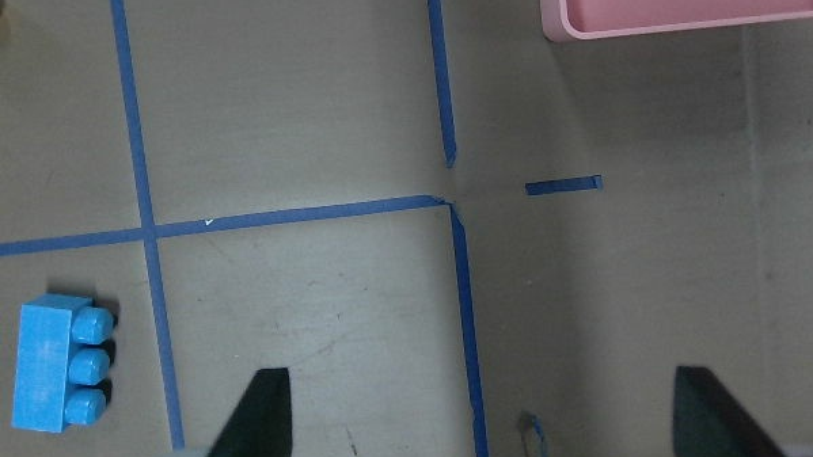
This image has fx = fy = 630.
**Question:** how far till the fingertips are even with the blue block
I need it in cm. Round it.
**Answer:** 29 cm.

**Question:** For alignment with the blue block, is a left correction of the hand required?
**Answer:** Yes.

